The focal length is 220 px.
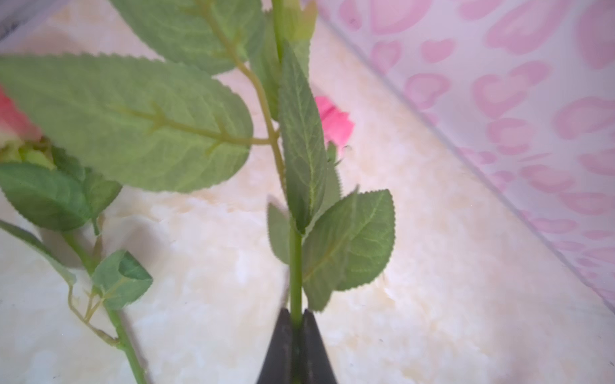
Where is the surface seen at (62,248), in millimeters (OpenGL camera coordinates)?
(-169, -37, -145)

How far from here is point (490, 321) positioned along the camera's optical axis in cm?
34.6

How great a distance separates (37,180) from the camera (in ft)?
0.415

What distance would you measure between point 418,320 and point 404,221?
0.376ft

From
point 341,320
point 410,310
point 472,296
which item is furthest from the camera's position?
point 472,296

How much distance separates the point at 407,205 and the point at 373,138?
0.095 metres

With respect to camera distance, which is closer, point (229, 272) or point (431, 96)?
point (229, 272)

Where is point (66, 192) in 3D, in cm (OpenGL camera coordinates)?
(-15.4, 0.0, -13.4)

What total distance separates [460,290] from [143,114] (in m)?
0.401

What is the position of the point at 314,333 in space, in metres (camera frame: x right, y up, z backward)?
(0.002, -0.046, -0.078)

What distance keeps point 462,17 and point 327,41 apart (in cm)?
15.2

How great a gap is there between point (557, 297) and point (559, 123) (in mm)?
331

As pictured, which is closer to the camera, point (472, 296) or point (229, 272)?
point (229, 272)

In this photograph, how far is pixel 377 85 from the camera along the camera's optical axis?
0.317 metres

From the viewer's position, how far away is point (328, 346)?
0.734 ft

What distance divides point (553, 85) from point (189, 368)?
46.9 centimetres

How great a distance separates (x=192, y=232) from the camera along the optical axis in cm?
18.4

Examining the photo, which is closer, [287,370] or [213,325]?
[287,370]

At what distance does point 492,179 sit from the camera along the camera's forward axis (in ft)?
1.349

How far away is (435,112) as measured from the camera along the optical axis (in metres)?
0.368

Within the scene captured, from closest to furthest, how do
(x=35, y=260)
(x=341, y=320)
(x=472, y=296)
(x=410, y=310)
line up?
(x=35, y=260)
(x=341, y=320)
(x=410, y=310)
(x=472, y=296)

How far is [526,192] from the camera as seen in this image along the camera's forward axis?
42.5cm

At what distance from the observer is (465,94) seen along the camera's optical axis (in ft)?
1.086
